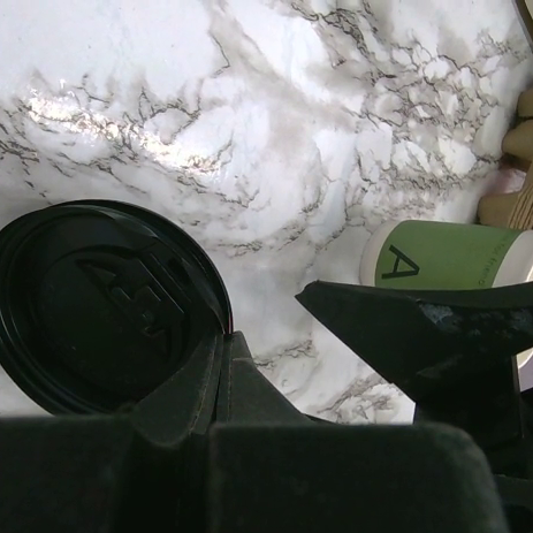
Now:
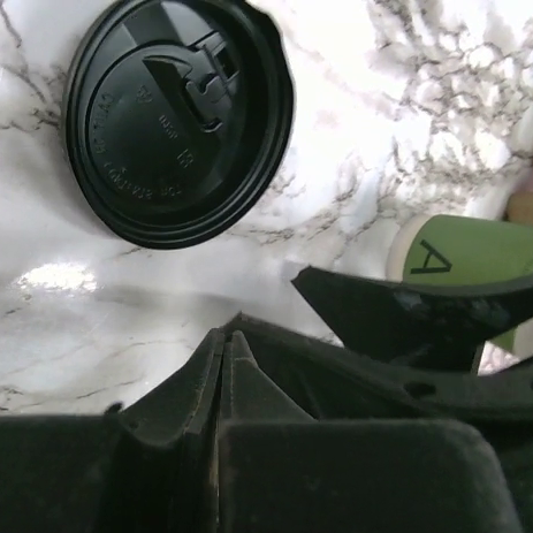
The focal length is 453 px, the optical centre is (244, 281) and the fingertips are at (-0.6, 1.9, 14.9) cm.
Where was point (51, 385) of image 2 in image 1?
[26, 403]
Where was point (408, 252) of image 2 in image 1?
[378, 258]
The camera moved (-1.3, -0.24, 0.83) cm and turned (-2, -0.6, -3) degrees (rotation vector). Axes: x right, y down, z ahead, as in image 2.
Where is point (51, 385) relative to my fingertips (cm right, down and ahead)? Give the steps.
Match in image 1: (26, 403)
Lens distortion: small
With the camera's turn undone = (26, 403) rotated by (2, 0.6, 3) degrees = (28, 374)
Disparity in x = 28 - 51 = -23 px
Pixels from centre = 28 - 244 = -216 px
Depth = (focal length * move right - pixels from centre * move ahead) / disparity = (453 * (-1.3) - (-216) * 0.83) / (-23) = (-588.9 - (-179.28)) / (-23) = -409.62 / (-23) = 17.8 cm
Right of the camera = (x - centre x) * depth / focal length = (51 - 244) * 17.8 / 453 = -7.6 cm
Down from the camera = (y - centre y) * depth / focal length = (385 - 281) * 17.8 / 453 = 4.1 cm
From the fingertips = (right, down, depth) - fingertips = (-7.6, 4.1, 17.8) - (-0.6, 1.9, 14.9) = (-7.0, 2.2, 2.9) cm
If I closed now, would that point be between the fingertips? no
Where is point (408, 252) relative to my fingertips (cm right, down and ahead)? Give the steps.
Match in image 1: (378, 258)
Lens distortion: small
With the camera's turn undone = (378, 258) rotated by (2, 0.6, 3) degrees = (385, 249)
Disparity in x = 385 - 408 = -23 px
Pixels from centre = 385 - 244 = 141 px
Depth = (focal length * move right - pixels from centre * move ahead) / disparity = (453 * (-1.3) - 141 * 0.83) / (-23) = (-588.9 - 117.03) / (-23) = -705.93 / (-23) = 30.7 cm
Right of the camera = (x - centre x) * depth / focal length = (408 - 244) * 30.7 / 453 = 11.1 cm
Down from the camera = (y - centre y) * depth / focal length = (252 - 281) * 30.7 / 453 = -2.0 cm
From the fingertips = (right, down, depth) - fingertips = (11.1, -2.0, 30.7) - (-0.6, 1.9, 14.9) = (11.7, -3.9, 15.8) cm
If I closed now, would that point be between the fingertips? no
